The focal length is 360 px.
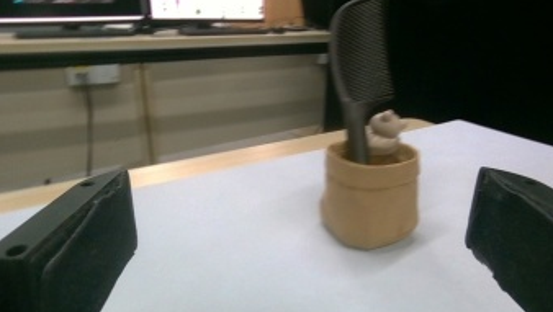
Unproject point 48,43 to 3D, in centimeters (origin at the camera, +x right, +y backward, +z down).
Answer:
(-70.3, -106.7, -34.8)

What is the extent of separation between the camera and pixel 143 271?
263 mm

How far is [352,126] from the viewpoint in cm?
31.3

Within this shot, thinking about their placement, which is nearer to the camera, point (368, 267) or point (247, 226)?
point (368, 267)

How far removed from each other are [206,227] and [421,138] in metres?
0.387

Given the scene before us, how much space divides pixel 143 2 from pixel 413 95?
1240 millimetres

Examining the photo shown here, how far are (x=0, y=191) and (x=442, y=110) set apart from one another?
1.541 m

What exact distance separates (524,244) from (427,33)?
1.189 meters

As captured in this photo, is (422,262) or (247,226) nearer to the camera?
(422,262)

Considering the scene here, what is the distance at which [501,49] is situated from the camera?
914mm

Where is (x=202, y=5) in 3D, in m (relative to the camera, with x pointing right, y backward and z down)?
(-0.362, -1.712, -0.728)

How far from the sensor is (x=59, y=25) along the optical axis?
148.8 cm

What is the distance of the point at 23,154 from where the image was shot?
124.8 cm

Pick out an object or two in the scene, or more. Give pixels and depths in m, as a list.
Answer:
- pot (372, 198): 0.277 m

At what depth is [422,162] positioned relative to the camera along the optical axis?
1.560ft

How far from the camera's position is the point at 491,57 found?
0.938 meters

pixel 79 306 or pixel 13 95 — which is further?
pixel 13 95

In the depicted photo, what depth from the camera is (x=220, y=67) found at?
1560 millimetres
